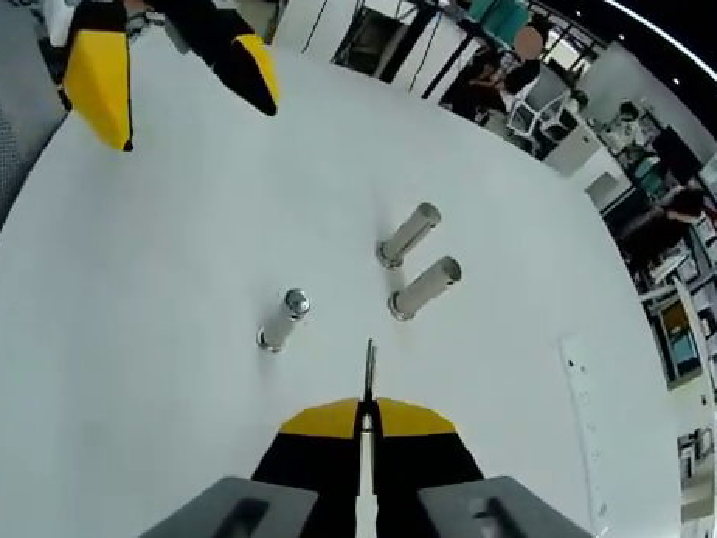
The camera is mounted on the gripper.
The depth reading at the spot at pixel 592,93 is 144.8 inches.
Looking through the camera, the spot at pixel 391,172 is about 14.1 inches away.
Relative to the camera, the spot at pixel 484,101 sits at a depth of 79.1 inches.
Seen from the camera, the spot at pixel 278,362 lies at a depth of 7.8 inches.
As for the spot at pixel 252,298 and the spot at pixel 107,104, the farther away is the spot at pixel 252,298.
